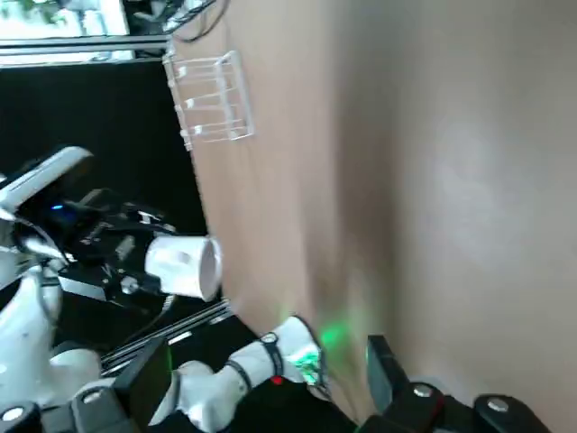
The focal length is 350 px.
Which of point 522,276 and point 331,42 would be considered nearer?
point 522,276

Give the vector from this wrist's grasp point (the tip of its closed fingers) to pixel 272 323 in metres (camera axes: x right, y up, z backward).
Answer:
(-0.053, -0.327, -1.111)

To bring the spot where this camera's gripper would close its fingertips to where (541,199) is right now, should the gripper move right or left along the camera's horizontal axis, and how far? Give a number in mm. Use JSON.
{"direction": "right", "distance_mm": 332}

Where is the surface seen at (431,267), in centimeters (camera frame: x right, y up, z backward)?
(25.1, -8.7, -61.6)

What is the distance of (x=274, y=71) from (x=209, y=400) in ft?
2.640

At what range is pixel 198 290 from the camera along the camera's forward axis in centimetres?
35.9

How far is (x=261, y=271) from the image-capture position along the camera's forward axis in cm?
120.5

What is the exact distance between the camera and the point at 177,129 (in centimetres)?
146.1

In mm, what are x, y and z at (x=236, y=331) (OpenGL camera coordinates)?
(-227, -486, -1493)

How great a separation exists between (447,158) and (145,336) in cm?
148.0

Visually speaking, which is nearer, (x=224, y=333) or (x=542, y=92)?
(x=542, y=92)

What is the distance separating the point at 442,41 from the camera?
0.488 m

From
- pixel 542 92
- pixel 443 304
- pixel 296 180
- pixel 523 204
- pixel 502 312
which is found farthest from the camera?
pixel 296 180

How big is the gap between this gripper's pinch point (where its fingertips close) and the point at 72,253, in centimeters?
30.8

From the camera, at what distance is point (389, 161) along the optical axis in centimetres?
62.4

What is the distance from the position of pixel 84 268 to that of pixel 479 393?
2.150 ft

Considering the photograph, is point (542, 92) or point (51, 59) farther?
point (51, 59)

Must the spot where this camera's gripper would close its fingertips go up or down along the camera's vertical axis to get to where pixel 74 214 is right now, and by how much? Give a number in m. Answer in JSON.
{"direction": "up", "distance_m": 0.059}

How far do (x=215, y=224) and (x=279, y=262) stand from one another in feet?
1.551

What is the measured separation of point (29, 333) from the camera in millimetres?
450

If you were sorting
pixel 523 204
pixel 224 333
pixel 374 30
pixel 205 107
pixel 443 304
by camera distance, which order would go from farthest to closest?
pixel 224 333, pixel 205 107, pixel 443 304, pixel 374 30, pixel 523 204

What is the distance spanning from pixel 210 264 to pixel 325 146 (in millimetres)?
460

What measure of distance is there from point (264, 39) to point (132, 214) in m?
0.601

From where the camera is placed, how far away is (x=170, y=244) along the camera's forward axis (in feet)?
1.228

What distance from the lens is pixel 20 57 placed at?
117.3cm

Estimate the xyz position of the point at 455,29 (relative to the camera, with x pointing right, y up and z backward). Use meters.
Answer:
(0.225, 0.256, -0.469)

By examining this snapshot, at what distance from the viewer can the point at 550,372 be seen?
0.498 meters
